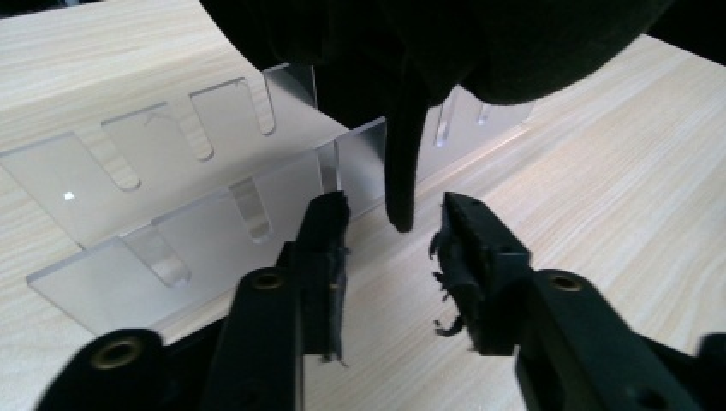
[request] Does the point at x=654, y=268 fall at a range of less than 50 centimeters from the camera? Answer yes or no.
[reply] Yes.
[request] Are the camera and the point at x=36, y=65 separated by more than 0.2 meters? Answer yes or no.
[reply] Yes.
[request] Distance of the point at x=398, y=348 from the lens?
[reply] 17.5 centimeters.
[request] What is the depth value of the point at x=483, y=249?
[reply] 8.0 centimeters.
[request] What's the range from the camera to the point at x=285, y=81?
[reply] 20.2 centimeters.
